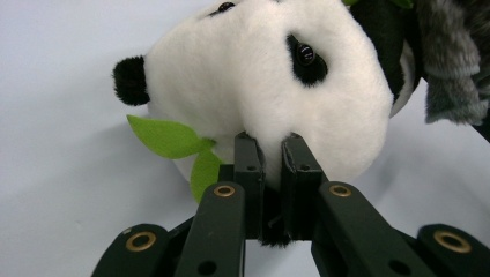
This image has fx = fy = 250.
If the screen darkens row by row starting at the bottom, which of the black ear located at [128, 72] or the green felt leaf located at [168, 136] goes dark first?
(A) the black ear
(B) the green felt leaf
(B) the green felt leaf

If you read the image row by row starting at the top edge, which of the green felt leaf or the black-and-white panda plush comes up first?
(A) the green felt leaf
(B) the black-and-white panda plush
(B) the black-and-white panda plush

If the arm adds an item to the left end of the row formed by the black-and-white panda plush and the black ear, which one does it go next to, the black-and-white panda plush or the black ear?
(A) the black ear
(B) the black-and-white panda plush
(A) the black ear

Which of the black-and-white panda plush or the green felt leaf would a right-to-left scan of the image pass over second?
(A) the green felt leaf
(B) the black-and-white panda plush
(A) the green felt leaf

